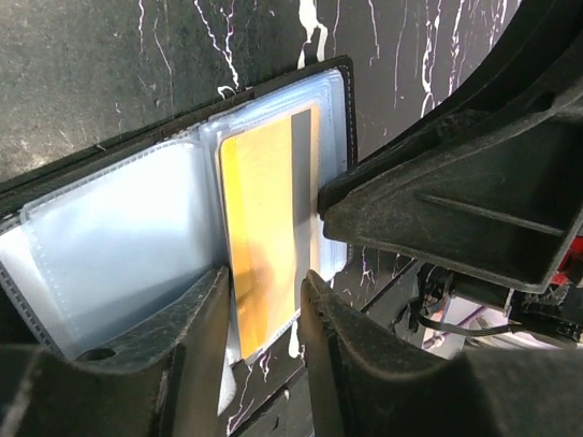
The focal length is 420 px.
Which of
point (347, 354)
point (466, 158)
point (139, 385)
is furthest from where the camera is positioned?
point (466, 158)

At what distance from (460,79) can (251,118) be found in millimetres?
252

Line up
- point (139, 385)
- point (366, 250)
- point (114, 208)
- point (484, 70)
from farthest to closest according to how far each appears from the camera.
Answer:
point (366, 250) > point (484, 70) > point (114, 208) > point (139, 385)

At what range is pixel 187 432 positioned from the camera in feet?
0.23

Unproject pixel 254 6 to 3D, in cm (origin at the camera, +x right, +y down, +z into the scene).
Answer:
(-1.2, -6.7, 13.4)

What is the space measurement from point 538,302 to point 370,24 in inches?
11.99

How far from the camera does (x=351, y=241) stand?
0.16m

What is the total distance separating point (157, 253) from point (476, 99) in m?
0.13

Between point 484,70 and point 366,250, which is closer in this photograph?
point 484,70

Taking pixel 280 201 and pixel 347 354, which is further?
pixel 280 201

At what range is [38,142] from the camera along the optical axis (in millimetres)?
90

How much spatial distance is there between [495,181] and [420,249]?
0.114ft

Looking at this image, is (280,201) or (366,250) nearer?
(280,201)

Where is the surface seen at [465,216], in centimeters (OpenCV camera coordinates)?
(6.3, -0.1, 15.7)

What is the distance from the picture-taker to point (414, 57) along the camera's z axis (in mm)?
249

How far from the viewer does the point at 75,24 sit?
3.55 inches

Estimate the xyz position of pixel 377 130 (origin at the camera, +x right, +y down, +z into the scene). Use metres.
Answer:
(0.046, -0.048, 0.232)

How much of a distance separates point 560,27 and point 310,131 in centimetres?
9.6

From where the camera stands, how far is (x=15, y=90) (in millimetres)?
83

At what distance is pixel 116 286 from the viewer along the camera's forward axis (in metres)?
0.11

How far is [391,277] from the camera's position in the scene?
317 mm

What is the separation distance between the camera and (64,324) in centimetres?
9.9

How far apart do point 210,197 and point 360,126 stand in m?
0.11
